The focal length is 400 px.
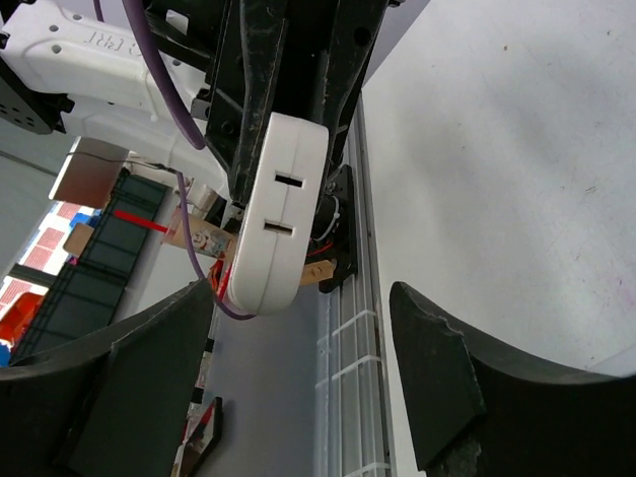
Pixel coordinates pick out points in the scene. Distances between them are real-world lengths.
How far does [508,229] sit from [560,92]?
0.371 feet

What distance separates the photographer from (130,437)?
0.262 ft

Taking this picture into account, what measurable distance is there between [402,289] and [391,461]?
0.24 metres

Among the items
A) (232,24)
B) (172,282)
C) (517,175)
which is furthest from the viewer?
(172,282)

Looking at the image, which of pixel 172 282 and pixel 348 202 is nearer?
pixel 348 202

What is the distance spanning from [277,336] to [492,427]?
551 millimetres

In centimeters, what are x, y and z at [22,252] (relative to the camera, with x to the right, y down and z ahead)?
(-196.7, 9.1, 261.5)

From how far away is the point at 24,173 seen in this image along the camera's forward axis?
9.020ft

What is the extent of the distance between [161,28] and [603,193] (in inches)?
11.39

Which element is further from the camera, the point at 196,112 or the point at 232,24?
the point at 196,112

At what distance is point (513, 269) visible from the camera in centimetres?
27.6

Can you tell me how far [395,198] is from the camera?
45.1 cm

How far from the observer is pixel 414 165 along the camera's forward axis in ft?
1.45

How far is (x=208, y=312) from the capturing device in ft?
0.45

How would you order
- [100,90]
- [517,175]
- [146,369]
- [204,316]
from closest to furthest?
1. [146,369]
2. [204,316]
3. [517,175]
4. [100,90]

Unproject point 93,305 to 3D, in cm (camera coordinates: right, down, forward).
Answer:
(-140.3, 42.2, 246.1)

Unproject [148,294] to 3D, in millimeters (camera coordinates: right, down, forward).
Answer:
(-1045, 347, 2436)

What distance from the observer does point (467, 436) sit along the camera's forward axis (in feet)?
0.23

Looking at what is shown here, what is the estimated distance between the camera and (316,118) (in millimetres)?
147

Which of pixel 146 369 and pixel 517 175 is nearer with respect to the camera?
pixel 146 369

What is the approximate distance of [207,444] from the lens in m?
0.64

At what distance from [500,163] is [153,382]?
0.32m

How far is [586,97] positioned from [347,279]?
11.38 inches
